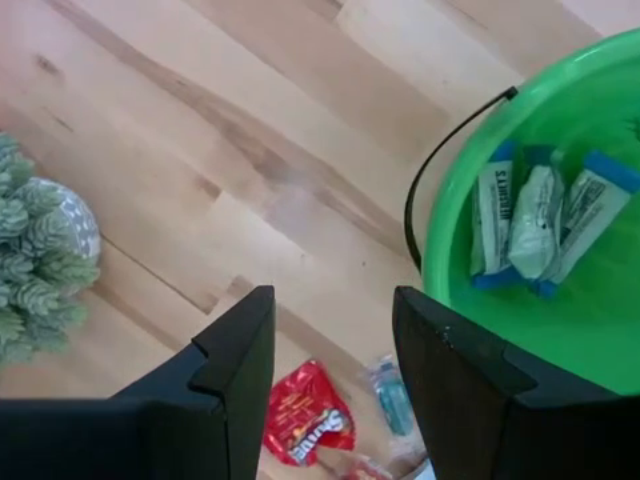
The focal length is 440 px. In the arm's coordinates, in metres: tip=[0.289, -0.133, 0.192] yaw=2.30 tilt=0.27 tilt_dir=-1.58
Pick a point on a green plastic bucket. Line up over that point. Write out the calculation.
Green plastic bucket: pixel (627, 307)
Where the gripper would land: (377, 214)
Gap right in the picture ≈ 0.142 m
Gap up in the picture ≈ -0.045 m
Picture right, in the arm's axes = (cos(yaw), sin(yaw)) = (cos(2.30), sin(2.30)) = (-0.666, 0.746)
Picture up, in the arm's axes = (-sin(yaw), cos(yaw)) = (-0.746, -0.666)
Move = gap right * picture right + gap up * picture up = 0.142 * (-0.666, 0.746) + (-0.045) * (-0.746, -0.666) = (-0.061, 0.136) m
Target = tip + move = (0.289, -0.133) + (-0.061, 0.136) = (0.228, 0.003) m
Length of the move = sqrt((-0.061)^2 + 0.136^2) = 0.149 m
Lined up already (within 0.02 m)? 0.149 >= 0.02, so no
